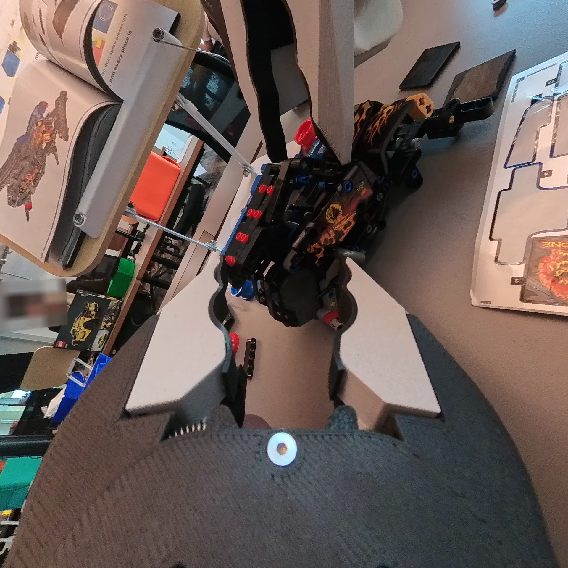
If you measured straight from the surface at (166, 187) to the surface at (248, 254) with a ruler, what would you get? Write numbers in words. one thousand seven hundred thirteen millimetres
If you measured straight from the surface at (16, 148) to the surface at (268, 398) with a ruler, what would you get? Write numbers in words. three hundred sixty millimetres
If you measured straight from the surface at (174, 47) to the surface at (293, 290) with a ruler, what would you get? Write numbers in words. two hundred seventy-two millimetres
Where along the depth axis is the surface at (174, 47), counting from the camera? Write numbers in words. two hundred thirty-one millimetres
Looking at this photo, what's the depth of the surface at (384, 98)? Write numbers in words. two hundred twenty-five millimetres
closest to cam between the surface at (16, 148) and the surface at (166, 187)? the surface at (16, 148)
Out of the surface at (248, 254) and the surface at (268, 398), which is closer in? the surface at (248, 254)
Where along the depth axis is the surface at (293, 290), counting from the camera? Write numbers in words. one hundred forty-seven millimetres
